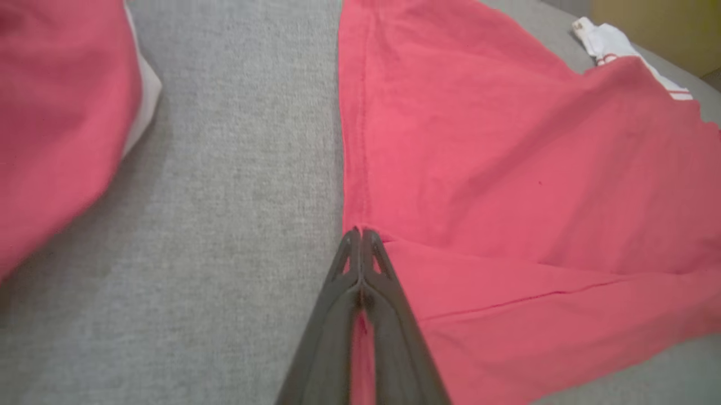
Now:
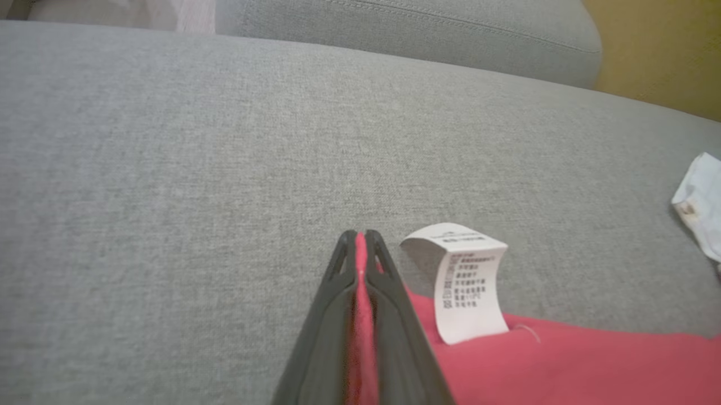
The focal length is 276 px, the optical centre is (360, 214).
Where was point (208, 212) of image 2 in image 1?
[293, 19]
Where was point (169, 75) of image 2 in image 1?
out of view
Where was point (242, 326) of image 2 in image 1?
[322, 83]
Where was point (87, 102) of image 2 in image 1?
out of view
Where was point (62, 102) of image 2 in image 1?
out of view
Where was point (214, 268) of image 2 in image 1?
[302, 50]
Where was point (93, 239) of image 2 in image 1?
[220, 20]
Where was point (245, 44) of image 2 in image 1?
out of view
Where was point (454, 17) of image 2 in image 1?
out of view
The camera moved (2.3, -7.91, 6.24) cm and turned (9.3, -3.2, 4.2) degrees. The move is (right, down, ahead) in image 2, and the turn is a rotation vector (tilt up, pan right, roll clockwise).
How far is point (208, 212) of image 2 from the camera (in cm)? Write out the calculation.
In image 1: (293, 19)
Lens distortion: small
Corrected for the turn = (293, 19) rotated by (-9.3, 3.2, -4.2) degrees = (303, 86)
Parallax in y = 86 - 212 = -126 px
Pixels from centre = 86 - 214 = -128 px
Depth = (focal length * move down - pixels from centre * move ahead) / parallax = (276 * (-7.91) - (-128) * 6.24) / (-126) = (-2183.16 - (-798.72)) / (-126) = -1384.44 / (-126) = 11.0 cm
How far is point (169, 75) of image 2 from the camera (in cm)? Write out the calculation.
In image 1: out of view, so can't triangulate
Depth ≈ 13.6 cm
